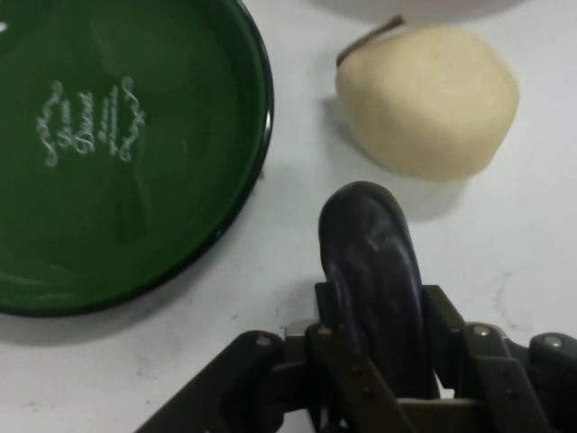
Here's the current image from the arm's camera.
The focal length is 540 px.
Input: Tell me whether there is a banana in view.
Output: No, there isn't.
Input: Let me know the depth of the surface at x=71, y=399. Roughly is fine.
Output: 28 centimeters
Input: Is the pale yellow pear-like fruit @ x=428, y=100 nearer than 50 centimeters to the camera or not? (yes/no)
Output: Yes
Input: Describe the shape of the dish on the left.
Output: Round, with a curved rim
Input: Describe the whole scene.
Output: A black gripper holds a dark purple, eggplant-like object over a white surface. A green dish with white decorative lettering is at the left, partly out of view. A pale yellow fruit with a brown stem lies at the upper right.
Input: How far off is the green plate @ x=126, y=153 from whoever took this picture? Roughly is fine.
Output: 31 centimeters
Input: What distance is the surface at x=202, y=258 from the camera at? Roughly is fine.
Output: 29 centimeters
